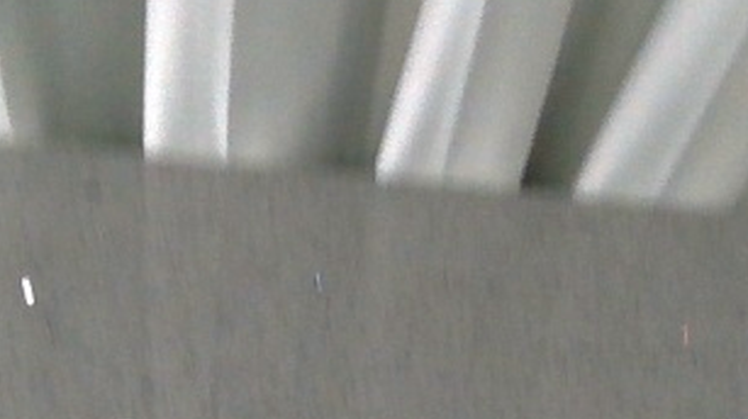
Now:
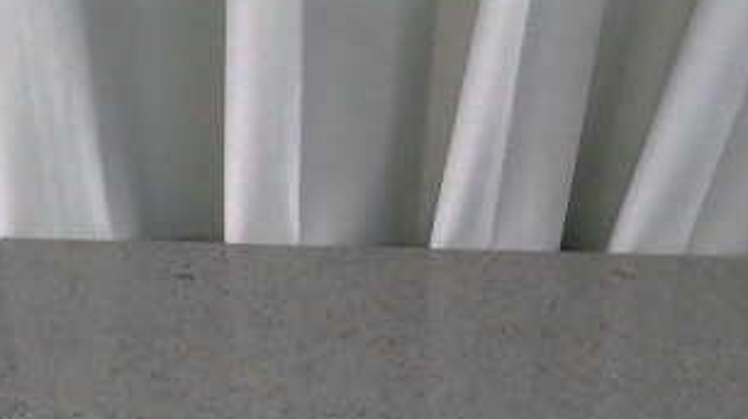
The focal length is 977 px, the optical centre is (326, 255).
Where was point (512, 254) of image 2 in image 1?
[465, 189]
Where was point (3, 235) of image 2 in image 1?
out of view
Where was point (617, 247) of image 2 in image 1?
[582, 188]
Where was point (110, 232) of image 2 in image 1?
[11, 130]
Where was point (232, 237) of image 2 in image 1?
[151, 144]
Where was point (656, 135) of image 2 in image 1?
[640, 68]
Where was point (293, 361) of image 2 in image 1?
[203, 302]
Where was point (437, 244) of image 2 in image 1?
[383, 167]
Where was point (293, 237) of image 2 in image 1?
[220, 150]
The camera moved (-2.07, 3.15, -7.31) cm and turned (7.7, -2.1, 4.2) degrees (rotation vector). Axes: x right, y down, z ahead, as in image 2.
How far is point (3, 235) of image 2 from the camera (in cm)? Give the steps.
Match in image 1: out of view, so can't triangulate
Depth ≈ 65.4 cm
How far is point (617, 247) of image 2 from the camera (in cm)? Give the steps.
Match in image 1: (582, 188)
Lens distortion: small
Corrected for the turn = (582, 188) rotated by (-7.7, 2.1, -4.2) degrees = (619, 299)
Shift in y = 299 − 247 = 52 px
Pixels from centre = 299 − 255 = 44 px
Depth = (focal length × move down − pixels from centre × move ahead) / shift = (977 × 3.15 − 44 × (-7.31)) / 52 = (3077.55 − (-321.64)) / 52 = 3399.19 / 52 = 65.4 cm
